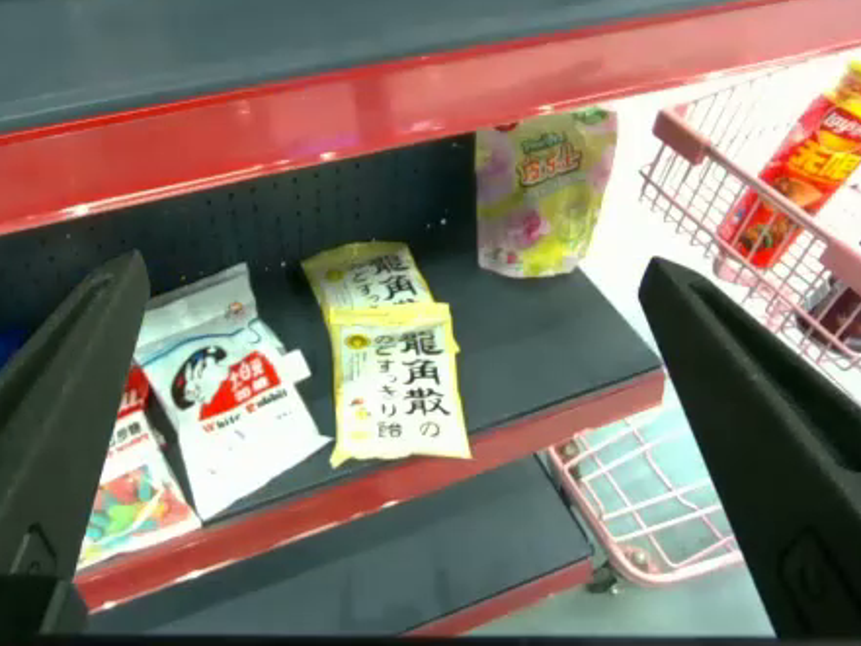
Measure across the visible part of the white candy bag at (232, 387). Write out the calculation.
Actual size ≈ 14.2 cm
Edge pixels: (166, 415), (302, 360)
Apparent size = sqrt((302 - 166)^2 + (415 - 360)^2) = 147 px
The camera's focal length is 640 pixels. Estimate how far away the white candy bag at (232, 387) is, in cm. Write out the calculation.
Distance from the camera = focal length * actual size / apparent size = 640 * 14.2 / 147 = 61.8 cm
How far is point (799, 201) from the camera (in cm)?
60.1
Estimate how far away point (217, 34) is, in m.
0.315
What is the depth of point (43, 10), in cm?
35.0
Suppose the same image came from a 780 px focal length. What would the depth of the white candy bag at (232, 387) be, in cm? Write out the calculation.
Distance from the camera = focal length * actual size / apparent size = 780 * 14.2 / 147 = 75.3 cm
